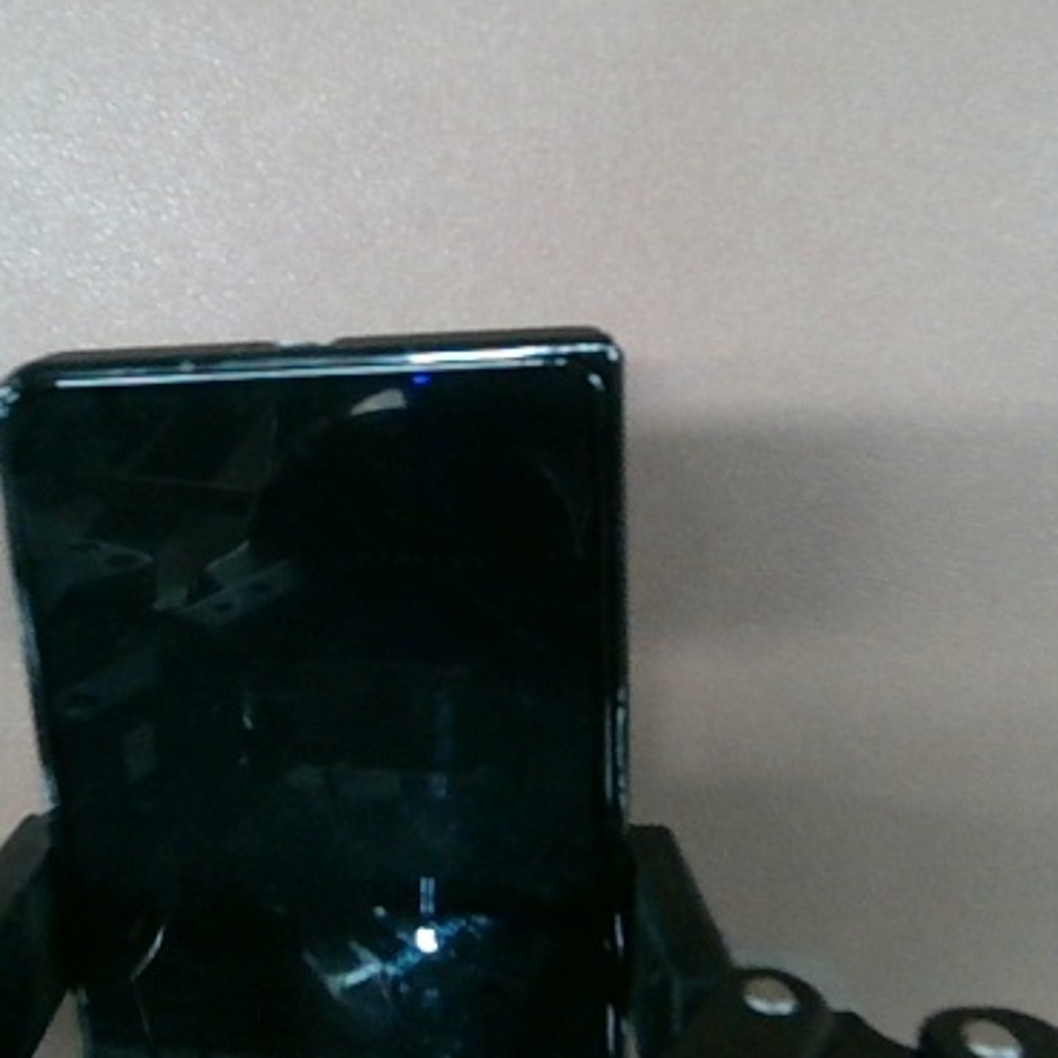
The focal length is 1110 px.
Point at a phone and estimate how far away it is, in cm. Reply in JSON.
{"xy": [324, 573], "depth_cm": 13.3}
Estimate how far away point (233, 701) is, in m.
0.14
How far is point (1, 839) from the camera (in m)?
0.16
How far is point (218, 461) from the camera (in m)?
0.13
